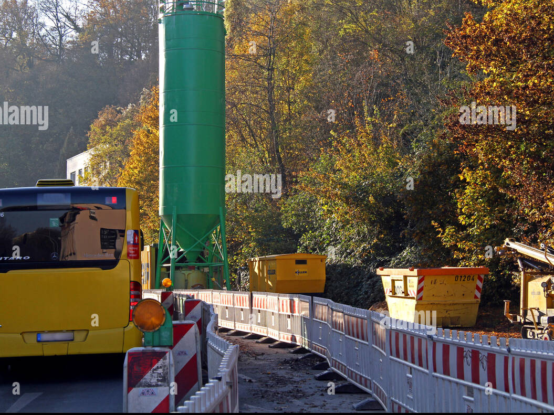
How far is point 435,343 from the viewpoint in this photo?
286 inches

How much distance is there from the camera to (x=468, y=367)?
6.54m

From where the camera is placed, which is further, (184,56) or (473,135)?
(184,56)

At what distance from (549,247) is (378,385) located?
845 centimetres

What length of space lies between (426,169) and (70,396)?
1753 centimetres

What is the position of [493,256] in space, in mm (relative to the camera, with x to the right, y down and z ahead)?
(6440, 1452, 21413)

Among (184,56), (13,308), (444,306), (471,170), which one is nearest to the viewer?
(13,308)

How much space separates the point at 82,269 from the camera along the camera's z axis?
412 inches

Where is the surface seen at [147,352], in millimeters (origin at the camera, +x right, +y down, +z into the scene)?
(-1168, 1306, 6384)

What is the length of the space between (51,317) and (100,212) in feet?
5.63

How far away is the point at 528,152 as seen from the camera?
19.3m

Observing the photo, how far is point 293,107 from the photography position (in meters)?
42.3

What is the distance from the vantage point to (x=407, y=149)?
102 ft

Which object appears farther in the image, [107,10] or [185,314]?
[107,10]

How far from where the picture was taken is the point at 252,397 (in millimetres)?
10130

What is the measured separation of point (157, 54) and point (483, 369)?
75350mm

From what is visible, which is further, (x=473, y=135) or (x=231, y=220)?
(x=231, y=220)

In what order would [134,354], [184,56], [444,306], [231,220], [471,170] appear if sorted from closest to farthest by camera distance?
[134,354], [444,306], [471,170], [184,56], [231,220]

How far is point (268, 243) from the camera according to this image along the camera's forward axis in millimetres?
33940

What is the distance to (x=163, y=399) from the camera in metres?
6.33

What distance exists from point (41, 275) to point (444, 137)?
56.4 feet

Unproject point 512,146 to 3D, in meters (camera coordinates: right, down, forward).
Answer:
(6.33, -1.65, 19.38)

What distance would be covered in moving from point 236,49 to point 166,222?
19141 millimetres
